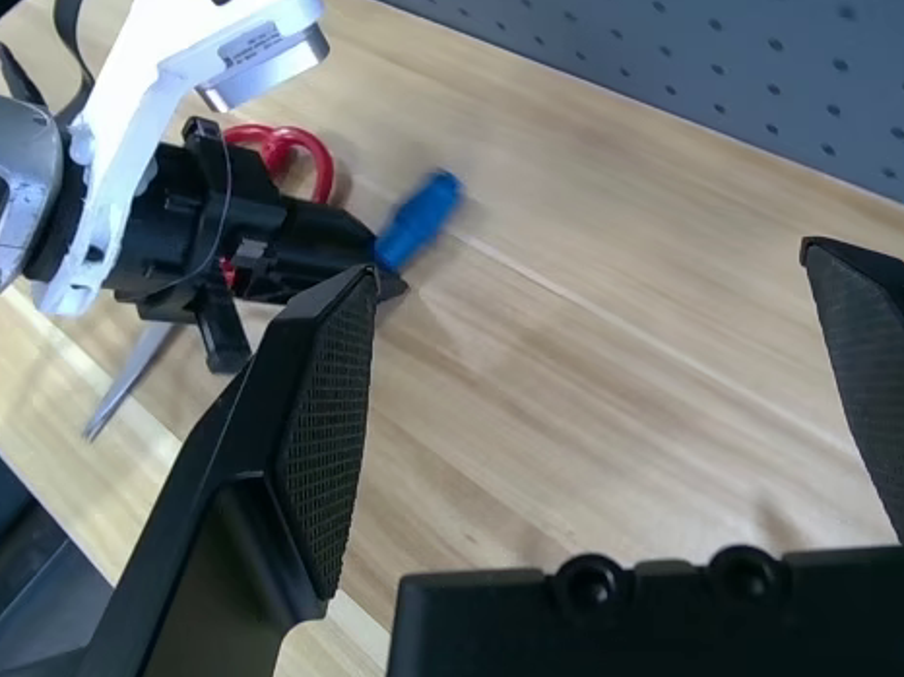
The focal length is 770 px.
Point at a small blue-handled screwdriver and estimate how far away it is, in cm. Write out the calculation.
Location: (425, 214)
Opposite edges: (401, 203), (435, 237)
Span in the image = √((435 - 401)² + (237 - 203)²) = 48 px
Actual span ≈ 2.3 cm
Distance from the camera = focal length · actual span / span in the image = 770 · 2.3 / 48 = 36.9 cm
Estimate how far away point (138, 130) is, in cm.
24.0
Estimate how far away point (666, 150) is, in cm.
36.7
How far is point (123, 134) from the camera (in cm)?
23.9
